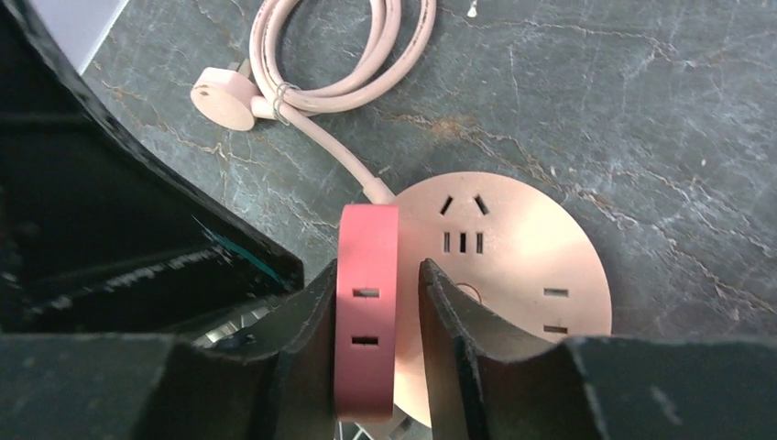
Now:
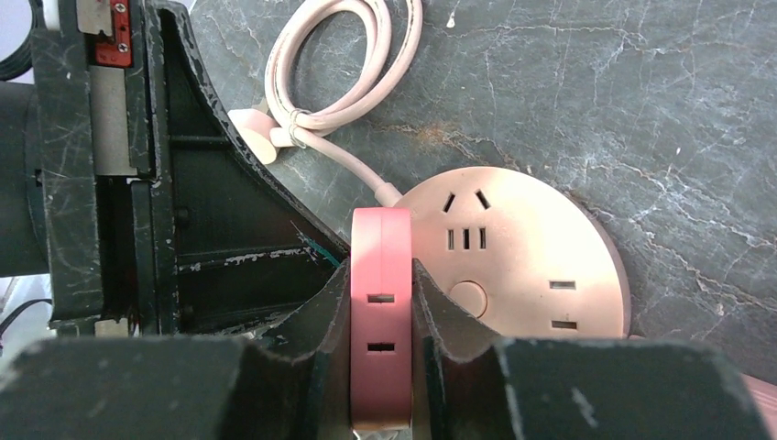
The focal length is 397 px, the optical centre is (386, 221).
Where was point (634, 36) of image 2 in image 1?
[665, 46]
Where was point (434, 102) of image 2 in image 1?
[452, 94]
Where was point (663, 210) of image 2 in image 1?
[686, 218]
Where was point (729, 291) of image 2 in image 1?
[745, 297]
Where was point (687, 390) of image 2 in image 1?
on the gripper
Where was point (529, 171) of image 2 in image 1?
[552, 173]
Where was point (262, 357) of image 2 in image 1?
on the gripper
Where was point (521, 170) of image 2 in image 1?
[544, 172]
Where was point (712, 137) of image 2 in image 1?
[736, 152]
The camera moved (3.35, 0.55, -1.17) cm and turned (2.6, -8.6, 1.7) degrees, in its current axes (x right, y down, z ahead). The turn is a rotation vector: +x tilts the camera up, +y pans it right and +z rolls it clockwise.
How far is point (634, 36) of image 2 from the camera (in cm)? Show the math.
Match in image 1: (665, 46)
Lens distortion: small
Without the rotation = (665, 46) rotated by (-2.6, 8.6, -1.7) degrees = (752, 36)
Parallax in x = 752 − 634 = 118 px
Pixels from centre = 752 − 386 = 366 px
Depth = (focal length × move right − pixels from centre × move ahead) / parallax = (397 × 3.35 − 366 × (-1.17)) / 118 = (1329.95 − (-428.22)) / 118 = 1758.17 / 118 = 14.9 cm
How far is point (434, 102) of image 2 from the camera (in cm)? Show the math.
Match in image 1: (452, 94)
Lens distortion: small
Without the rotation = (452, 94) rotated by (-2.6, 8.6, -1.7) degrees = (510, 107)
Parallax in x = 510 − 434 = 76 px
Pixels from centre = 510 − 386 = 124 px
Depth = (focal length × move right − pixels from centre × move ahead) / parallax = (397 × 3.35 − 124 × (-1.17)) / 76 = (1329.95 − (-145.08)) / 76 = 1475.03 / 76 = 19.4 cm
